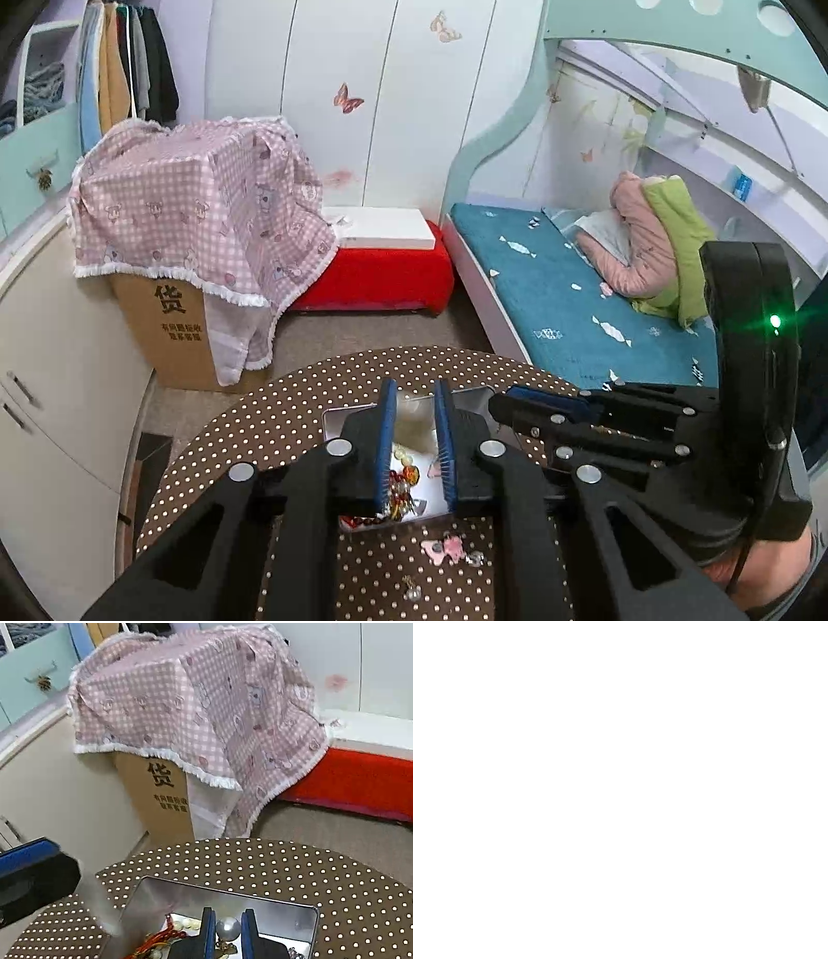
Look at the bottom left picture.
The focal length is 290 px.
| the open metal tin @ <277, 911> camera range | 18.7 cm. |
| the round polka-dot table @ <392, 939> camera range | 18.7 cm. |
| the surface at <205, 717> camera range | 73.0 cm. |
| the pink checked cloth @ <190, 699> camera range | 71.2 cm. |
